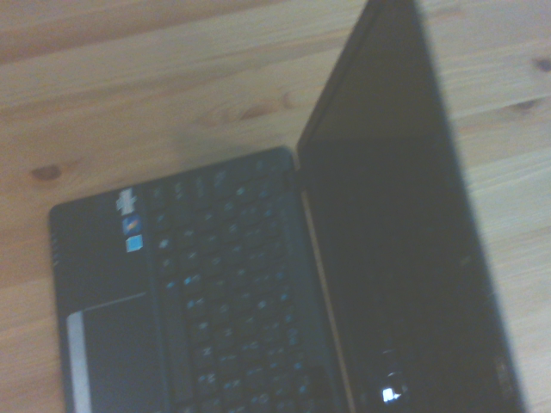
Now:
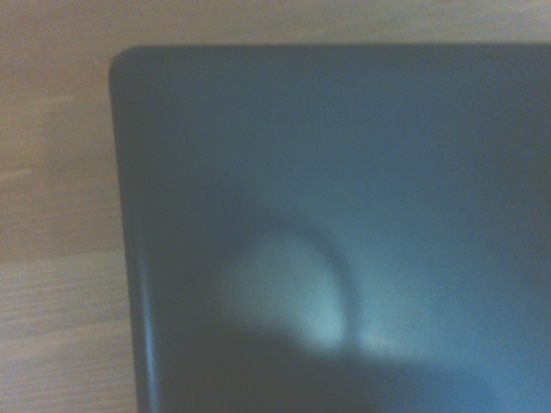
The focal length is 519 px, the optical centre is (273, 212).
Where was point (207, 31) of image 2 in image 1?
[76, 171]
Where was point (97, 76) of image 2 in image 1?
[16, 198]
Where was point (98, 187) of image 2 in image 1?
[16, 256]
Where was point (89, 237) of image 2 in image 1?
[12, 283]
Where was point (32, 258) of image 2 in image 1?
out of view
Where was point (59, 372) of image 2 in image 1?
out of view
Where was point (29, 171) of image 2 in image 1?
out of view
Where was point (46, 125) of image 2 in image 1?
out of view
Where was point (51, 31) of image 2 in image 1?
out of view
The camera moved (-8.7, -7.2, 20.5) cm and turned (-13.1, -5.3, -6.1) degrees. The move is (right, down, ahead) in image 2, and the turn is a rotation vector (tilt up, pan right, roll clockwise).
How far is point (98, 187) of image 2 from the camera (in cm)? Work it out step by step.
Match in image 1: (16, 256)
Lens distortion: small
With the camera's turn undone = (16, 256) rotated by (13.1, 5.3, 6.1) degrees = (74, 113)
Parallax in y = 113 - 187 = -74 px
Pixels from centre = 113 - 212 = -99 px
Depth = (focal length * move down - pixels from centre * move ahead) / parallax = (519 * (-7.2) - (-99) * 20.5) / (-74) = (-3736.8 - (-2029.5)) / (-74) = -1707.3 / (-74) = 23.1 cm
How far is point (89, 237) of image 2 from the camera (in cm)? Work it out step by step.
Match in image 1: (12, 283)
Lens distortion: small
With the camera's turn undone = (12, 283) rotated by (13.1, 5.3, 6.1) degrees = (70, 139)
Parallax in y = 139 - 237 = -98 px
Pixels from centre = 139 - 212 = -73 px
Depth = (focal length * move down - pixels from centre * move ahead) / parallax = (519 * (-7.2) - (-73) * 20.5) / (-98) = (-3736.8 - (-1496.5)) / (-98) = -2240.3 / (-98) = 22.9 cm
